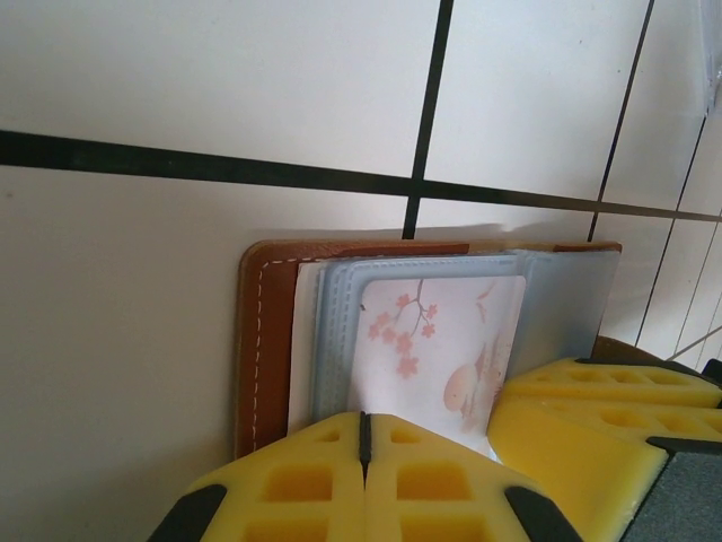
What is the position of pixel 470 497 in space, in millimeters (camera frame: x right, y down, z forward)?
(16, 32, 63)

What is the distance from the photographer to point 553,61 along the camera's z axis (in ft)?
0.388

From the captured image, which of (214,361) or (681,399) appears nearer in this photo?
(214,361)

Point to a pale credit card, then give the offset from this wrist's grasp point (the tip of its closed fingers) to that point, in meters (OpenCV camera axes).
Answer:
(440,339), offset (0.018, -0.019, 0.011)

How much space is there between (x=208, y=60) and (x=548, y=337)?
0.410ft

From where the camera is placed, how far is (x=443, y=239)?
0.108 m

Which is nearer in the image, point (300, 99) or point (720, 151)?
point (300, 99)

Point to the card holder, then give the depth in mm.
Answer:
(265, 339), 79 mm

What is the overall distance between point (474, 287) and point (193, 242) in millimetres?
65

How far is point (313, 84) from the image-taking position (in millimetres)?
74

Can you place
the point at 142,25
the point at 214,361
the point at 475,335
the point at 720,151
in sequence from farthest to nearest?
1. the point at 720,151
2. the point at 475,335
3. the point at 214,361
4. the point at 142,25

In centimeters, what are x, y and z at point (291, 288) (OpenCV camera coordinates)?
(-1.2, 0.3, 7.9)

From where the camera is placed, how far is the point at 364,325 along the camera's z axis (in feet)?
0.292

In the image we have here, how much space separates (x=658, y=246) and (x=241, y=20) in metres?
0.231

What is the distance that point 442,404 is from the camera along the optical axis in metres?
0.112

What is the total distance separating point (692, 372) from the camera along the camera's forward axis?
14.0 centimetres

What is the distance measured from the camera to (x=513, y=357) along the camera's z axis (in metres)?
0.130

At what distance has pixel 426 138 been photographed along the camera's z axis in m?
0.095

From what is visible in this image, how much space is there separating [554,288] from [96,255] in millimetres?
121
